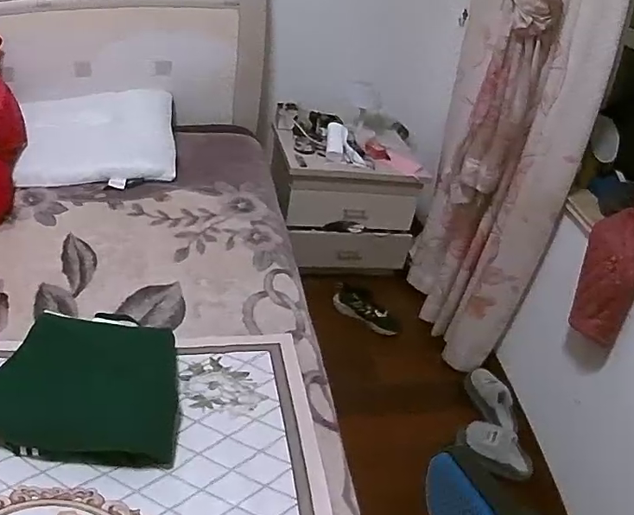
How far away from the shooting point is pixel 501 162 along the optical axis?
1.43 meters

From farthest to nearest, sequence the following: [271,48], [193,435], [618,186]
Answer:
[271,48], [618,186], [193,435]

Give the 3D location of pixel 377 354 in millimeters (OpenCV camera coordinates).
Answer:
(197, 306, 1681)

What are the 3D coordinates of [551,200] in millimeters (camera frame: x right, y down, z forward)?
(621, -153, 1296)

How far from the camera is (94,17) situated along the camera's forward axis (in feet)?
4.94

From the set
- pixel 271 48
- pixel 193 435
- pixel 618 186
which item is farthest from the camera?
pixel 271 48

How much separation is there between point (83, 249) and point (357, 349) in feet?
2.96

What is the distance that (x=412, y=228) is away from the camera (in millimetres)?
1900

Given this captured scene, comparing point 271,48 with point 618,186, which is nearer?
point 618,186

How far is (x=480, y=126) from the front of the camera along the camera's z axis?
143.2cm

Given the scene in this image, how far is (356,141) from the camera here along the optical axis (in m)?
1.77

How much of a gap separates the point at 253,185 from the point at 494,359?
94.9 centimetres

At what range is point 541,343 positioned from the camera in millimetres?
1393

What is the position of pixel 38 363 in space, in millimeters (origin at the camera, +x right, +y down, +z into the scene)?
(-507, 193, 867)

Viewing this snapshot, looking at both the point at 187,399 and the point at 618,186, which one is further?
the point at 618,186

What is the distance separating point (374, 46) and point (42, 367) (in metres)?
1.49

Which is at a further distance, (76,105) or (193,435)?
(76,105)

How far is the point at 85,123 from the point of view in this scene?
152.3cm

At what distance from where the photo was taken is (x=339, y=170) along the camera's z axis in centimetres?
167.0

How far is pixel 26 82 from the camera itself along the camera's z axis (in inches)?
61.07

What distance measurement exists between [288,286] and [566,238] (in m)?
0.76

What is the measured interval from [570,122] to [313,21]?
0.93 m

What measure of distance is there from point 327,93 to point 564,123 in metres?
0.90
